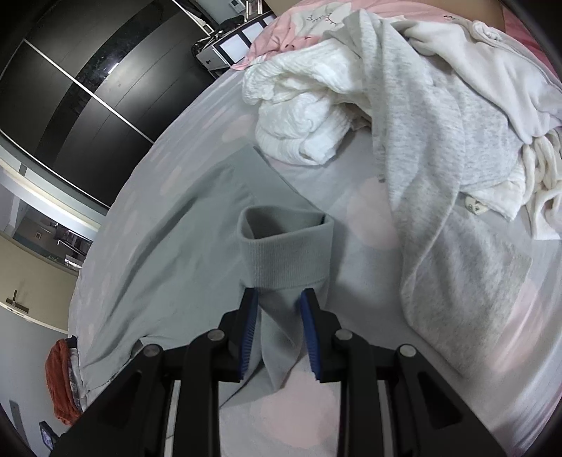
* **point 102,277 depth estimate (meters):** 0.46
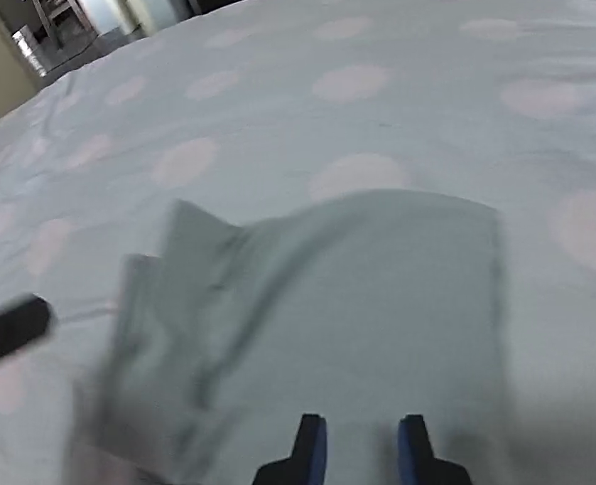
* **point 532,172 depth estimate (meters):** 0.29
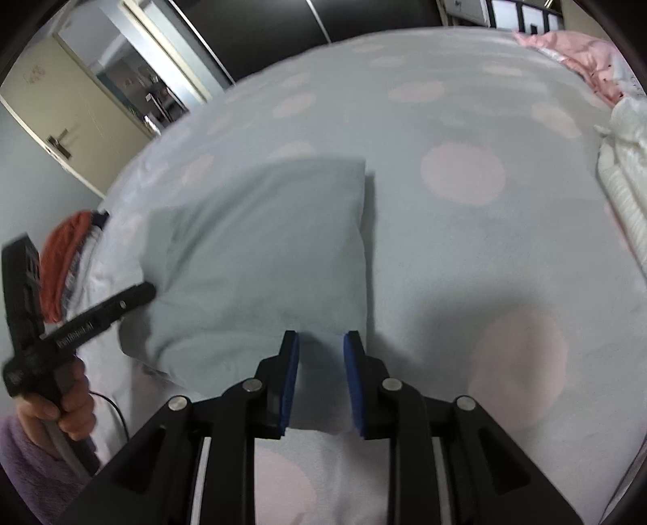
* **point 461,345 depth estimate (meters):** 0.12
